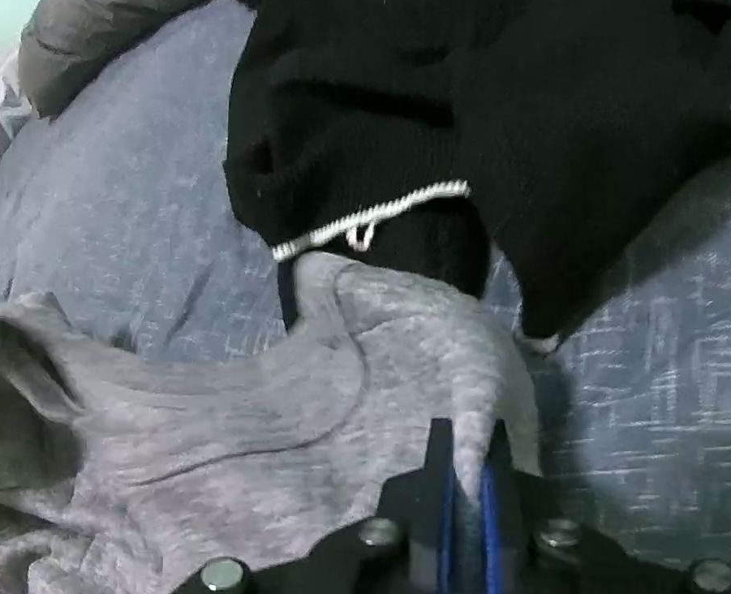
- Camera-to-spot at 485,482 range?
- Around 0.094 meters.
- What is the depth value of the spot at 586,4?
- Around 0.190 meters.
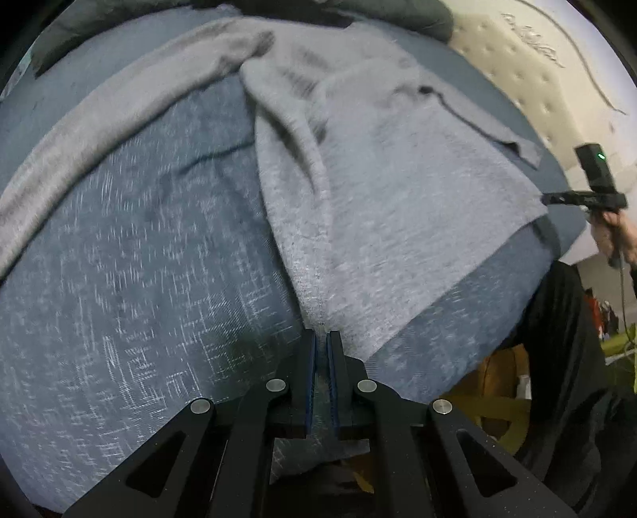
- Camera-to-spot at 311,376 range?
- Around 0.085 meters.
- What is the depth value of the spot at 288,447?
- Around 0.133 meters.
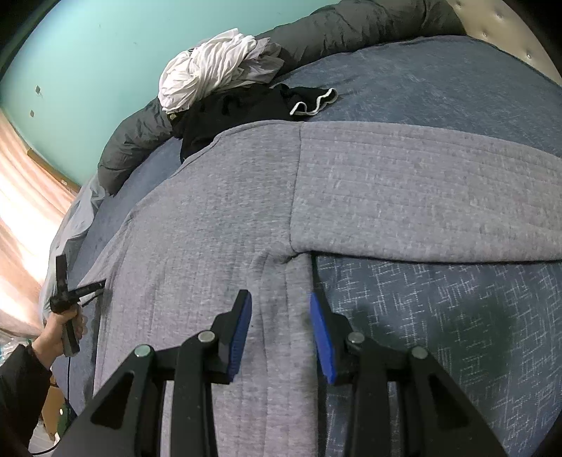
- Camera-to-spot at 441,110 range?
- Around 0.198 meters.
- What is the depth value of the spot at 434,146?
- Around 0.176 meters.
